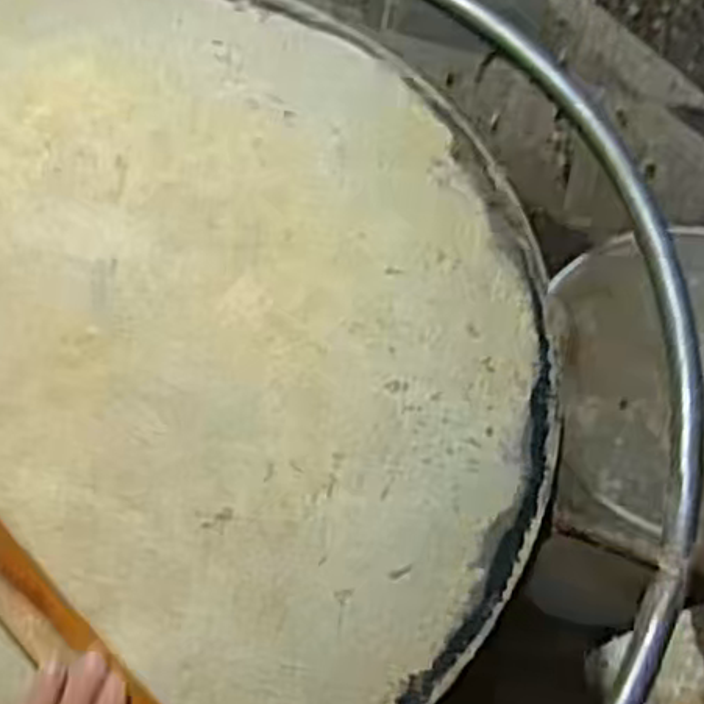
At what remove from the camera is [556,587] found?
41.50 inches

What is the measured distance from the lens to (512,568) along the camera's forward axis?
22.51 inches

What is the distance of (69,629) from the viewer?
0.517m

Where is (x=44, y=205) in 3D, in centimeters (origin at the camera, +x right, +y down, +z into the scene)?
(-20.7, -9.6, 65.9)

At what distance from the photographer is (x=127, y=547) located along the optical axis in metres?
0.549

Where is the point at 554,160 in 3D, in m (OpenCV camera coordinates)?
(0.196, -0.185, 1.072)

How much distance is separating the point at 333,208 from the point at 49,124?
0.208m

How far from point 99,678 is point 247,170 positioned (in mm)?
359

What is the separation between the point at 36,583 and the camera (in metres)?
0.531

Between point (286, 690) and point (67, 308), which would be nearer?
point (286, 690)

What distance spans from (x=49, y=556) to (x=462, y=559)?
0.777 ft

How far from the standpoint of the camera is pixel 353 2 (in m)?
1.017

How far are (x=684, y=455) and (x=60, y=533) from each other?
1.256ft

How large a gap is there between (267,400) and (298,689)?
17.5 cm

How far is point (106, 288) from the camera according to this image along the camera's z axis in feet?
2.060

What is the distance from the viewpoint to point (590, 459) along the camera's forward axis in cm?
87.1

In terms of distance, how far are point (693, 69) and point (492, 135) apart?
0.189 meters

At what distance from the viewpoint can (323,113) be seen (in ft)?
2.359

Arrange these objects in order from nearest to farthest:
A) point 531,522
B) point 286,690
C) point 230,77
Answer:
point 286,690
point 531,522
point 230,77

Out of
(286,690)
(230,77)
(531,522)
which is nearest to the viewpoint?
(286,690)

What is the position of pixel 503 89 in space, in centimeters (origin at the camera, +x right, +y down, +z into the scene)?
(14.0, -24.8, 104.4)

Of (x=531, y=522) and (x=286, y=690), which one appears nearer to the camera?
(x=286, y=690)
